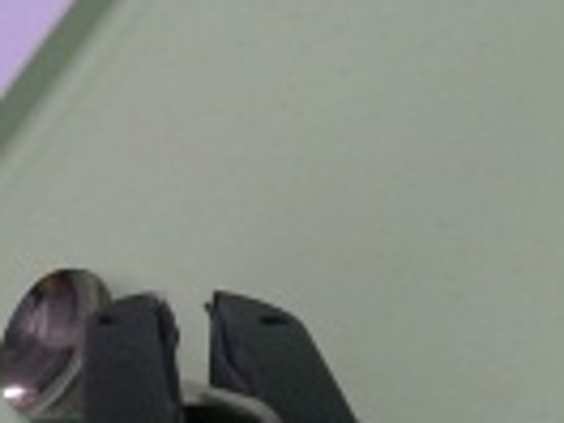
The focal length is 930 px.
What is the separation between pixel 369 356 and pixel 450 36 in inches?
3.10

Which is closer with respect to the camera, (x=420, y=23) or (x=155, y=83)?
(x=420, y=23)

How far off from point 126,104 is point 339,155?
0.228 ft

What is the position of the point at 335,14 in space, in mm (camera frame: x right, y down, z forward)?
(11, -47, 241)

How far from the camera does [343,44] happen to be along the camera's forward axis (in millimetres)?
235

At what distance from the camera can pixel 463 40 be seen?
22.1 cm

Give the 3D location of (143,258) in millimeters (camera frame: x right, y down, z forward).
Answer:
(-34, 11, 222)

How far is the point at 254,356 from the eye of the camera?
97 mm

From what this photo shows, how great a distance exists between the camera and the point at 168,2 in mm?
272

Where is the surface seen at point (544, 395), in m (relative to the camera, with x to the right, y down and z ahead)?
(0.044, 0.032, 0.169)

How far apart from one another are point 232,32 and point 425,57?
56mm

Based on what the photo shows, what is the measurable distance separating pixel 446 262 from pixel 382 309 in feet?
0.049

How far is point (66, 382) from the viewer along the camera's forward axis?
0.650 ft

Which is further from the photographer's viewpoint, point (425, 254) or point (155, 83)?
point (155, 83)

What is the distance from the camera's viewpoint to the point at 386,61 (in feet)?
0.741

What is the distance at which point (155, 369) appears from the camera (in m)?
0.093

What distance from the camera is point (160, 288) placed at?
21.5 cm

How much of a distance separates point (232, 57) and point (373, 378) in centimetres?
10.2

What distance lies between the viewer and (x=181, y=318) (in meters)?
0.207

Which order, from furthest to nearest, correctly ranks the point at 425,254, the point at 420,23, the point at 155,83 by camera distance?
the point at 155,83 > the point at 420,23 > the point at 425,254

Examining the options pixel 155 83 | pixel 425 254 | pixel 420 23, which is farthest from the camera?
pixel 155 83
